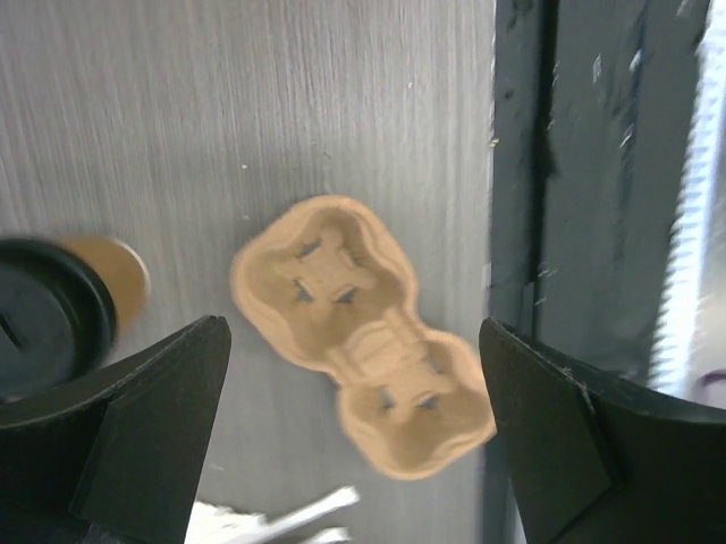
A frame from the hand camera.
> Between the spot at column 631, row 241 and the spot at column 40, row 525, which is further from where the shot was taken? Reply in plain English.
In terms of distance to the camera, between the spot at column 40, row 525 and the spot at column 631, row 241 the larger belongs to the spot at column 631, row 241.
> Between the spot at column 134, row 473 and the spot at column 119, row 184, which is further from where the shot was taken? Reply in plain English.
In terms of distance to the camera, between the spot at column 119, row 184 and the spot at column 134, row 473 the larger belongs to the spot at column 119, row 184.
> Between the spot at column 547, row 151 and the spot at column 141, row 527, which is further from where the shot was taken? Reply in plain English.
In terms of distance to the camera, between the spot at column 141, row 527 and the spot at column 547, row 151 the larger belongs to the spot at column 547, row 151.
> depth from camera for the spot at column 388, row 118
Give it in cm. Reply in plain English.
Seen from the camera, the spot at column 388, row 118 lies at a depth of 30 cm.
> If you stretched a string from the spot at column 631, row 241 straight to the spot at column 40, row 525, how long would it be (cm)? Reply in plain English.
As the crow flies, the spot at column 631, row 241 to the spot at column 40, row 525 is 37 cm.
